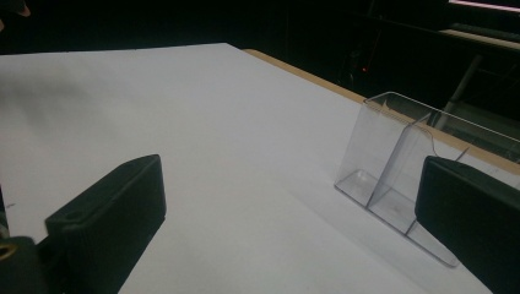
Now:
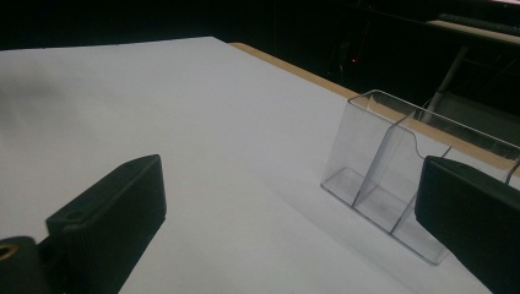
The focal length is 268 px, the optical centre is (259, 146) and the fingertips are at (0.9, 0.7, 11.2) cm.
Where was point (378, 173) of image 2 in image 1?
[392, 176]
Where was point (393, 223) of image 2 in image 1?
[407, 225]
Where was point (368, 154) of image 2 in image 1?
[382, 157]
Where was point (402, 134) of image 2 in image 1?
[418, 136]
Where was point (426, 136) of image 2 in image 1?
[440, 141]
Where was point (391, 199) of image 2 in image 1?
[405, 201]
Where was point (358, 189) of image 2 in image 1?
[372, 191]
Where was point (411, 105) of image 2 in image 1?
[426, 107]
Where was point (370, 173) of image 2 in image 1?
[384, 175]
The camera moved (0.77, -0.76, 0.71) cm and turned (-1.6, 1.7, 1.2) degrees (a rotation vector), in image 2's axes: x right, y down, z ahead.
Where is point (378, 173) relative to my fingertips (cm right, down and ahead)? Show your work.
Same point in image 1: (392, 176)
Lens distortion: small
Without the rotation = (392, 176) rotated by (1.6, -1.7, -1.2) degrees = (382, 165)
Shift in y = 165 - 173 = -8 px, too small to triangulate
Estimated depth ≈ 23.4 cm
Right of the camera = (x - centre x) · depth / focal length = (378 - 259) · 23.4 / 268 = 10.4 cm
Down from the camera = (y - centre y) · depth / focal length = (173 - 146) · 23.4 / 268 = 2.4 cm
Offset = (right, down, depth) - fingertips = (10.4, 2.4, 23.4) - (0.9, 0.7, 11.2) = (9.5, 1.7, 12.2) cm
Is that point where the fingertips would close? no
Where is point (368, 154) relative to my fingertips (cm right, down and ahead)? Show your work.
Same point in image 1: (382, 157)
Lens distortion: small
Without the rotation = (382, 157) rotated by (1.6, -1.7, -1.2) degrees = (373, 147)
Shift in y = 147 - 154 = -7 px, too small to triangulate
Estimated depth ≈ 23.5 cm
Right of the camera = (x - centre x) · depth / focal length = (368 - 259) · 23.5 / 268 = 9.6 cm
Down from the camera = (y - centre y) · depth / focal length = (154 - 146) · 23.5 / 268 = 0.7 cm
Offset = (right, down, depth) - fingertips = (9.6, 0.7, 23.5) - (0.9, 0.7, 11.2) = (8.7, 0.0, 12.3) cm
Is that point where the fingertips would close? no
